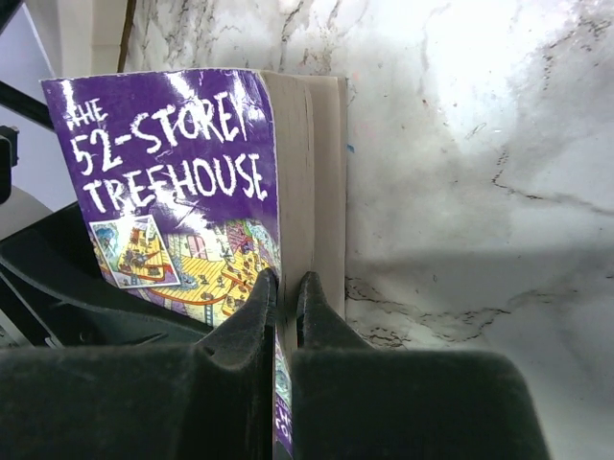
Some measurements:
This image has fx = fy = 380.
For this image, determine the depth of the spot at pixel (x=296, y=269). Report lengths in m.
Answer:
0.139 metres
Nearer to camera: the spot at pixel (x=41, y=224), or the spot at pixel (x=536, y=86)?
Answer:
the spot at pixel (x=536, y=86)
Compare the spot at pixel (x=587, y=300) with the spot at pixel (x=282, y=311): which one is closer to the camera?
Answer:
the spot at pixel (x=587, y=300)
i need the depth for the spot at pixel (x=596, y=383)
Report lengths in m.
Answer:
0.098 metres
